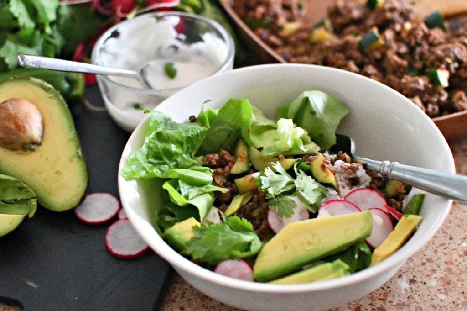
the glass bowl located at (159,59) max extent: 12 centimetres
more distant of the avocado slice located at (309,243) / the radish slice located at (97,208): the radish slice
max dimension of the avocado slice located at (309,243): 7 centimetres
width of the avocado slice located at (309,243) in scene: 2 centimetres
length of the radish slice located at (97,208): 3 centimetres
